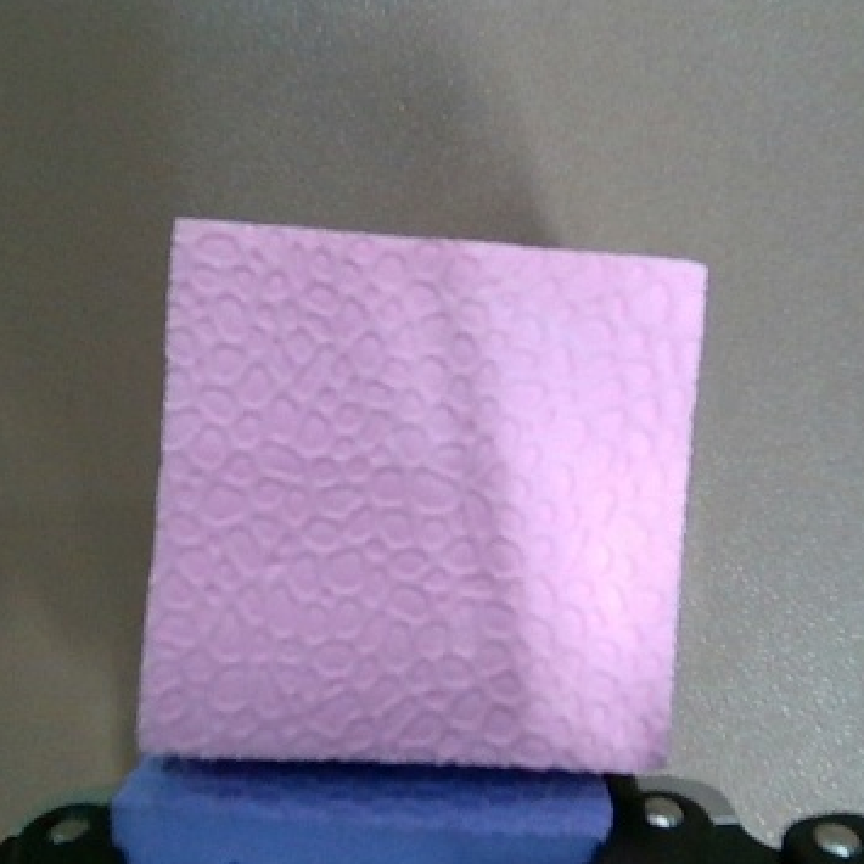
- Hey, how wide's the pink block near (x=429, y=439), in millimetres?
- Somewhere near 57 mm.
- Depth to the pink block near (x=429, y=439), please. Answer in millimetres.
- The pink block near (x=429, y=439) sits about 101 mm away.
